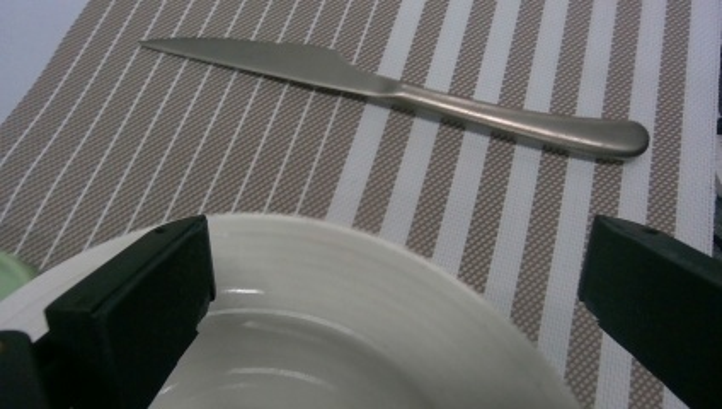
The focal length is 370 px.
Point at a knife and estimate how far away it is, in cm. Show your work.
Location: (409, 94)
Edge pixels: (186, 37), (645, 147)
Span in pixels = sqrt((645 - 186)^2 + (147 - 37)^2) = 472 px
Physical span: about 20.9 cm
Distance = focal length * physical span / span in pixels = 370 * 20.9 / 472 = 16.4 cm
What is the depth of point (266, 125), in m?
0.161
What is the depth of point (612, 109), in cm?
16.4
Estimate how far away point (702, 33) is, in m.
0.177
